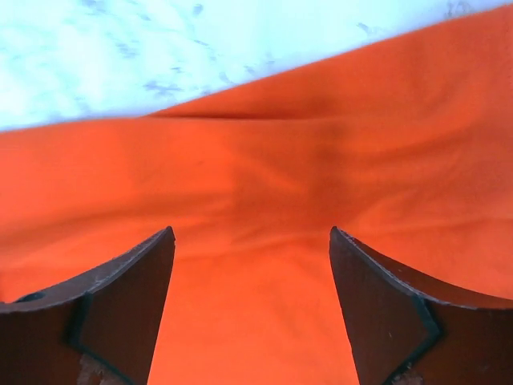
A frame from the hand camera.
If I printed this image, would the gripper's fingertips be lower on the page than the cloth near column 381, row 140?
Yep.

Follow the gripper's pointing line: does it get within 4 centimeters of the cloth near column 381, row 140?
Nope.

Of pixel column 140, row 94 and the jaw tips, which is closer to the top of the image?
Pixel column 140, row 94.

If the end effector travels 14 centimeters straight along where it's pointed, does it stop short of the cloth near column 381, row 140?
Nope.

